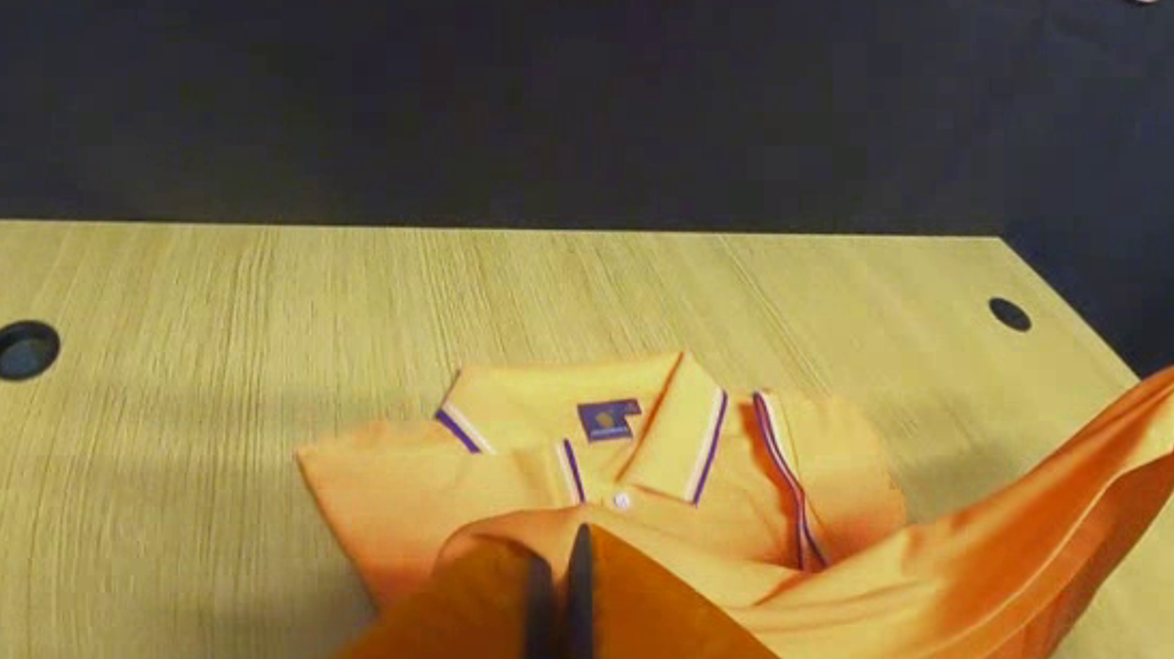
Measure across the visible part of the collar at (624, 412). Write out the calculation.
Physical span ≈ 16.8 cm
Edge pixels: (457, 374), (719, 434)
Span in the image = √((719 − 457)² + (434 − 374)²) = 269 px
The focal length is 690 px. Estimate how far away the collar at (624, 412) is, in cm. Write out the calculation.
Depth = focal length × physical span / span in the image = 690 × 16.8 / 269 = 43.1 cm
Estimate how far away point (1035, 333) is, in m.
0.590
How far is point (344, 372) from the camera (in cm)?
40.6
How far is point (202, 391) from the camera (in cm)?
36.5
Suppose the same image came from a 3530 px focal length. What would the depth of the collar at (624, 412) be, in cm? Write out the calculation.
Depth = focal length × physical span / span in the image = 3530 × 16.8 / 269 = 220.5 cm
